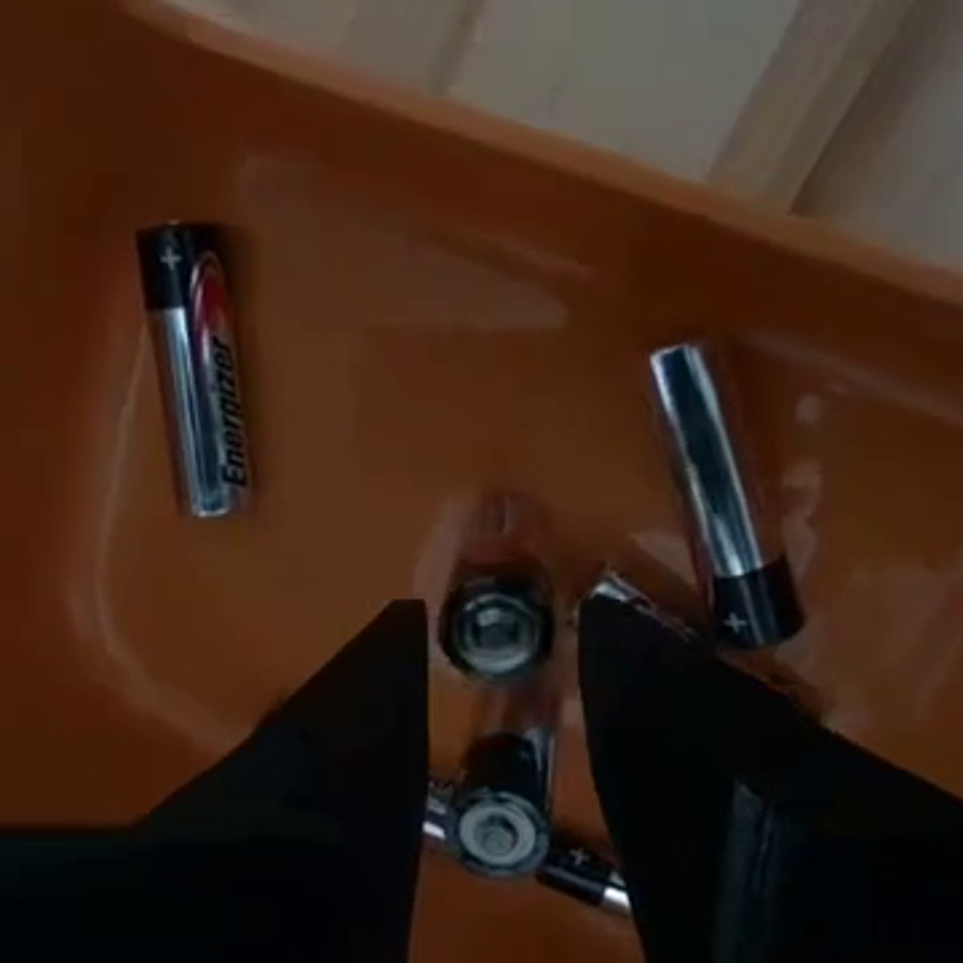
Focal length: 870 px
The true length of the battery near [183, 271], not its pixel size, is 2 inches.
The distance between the lens and the battery near [183, 271] is 6 inches.
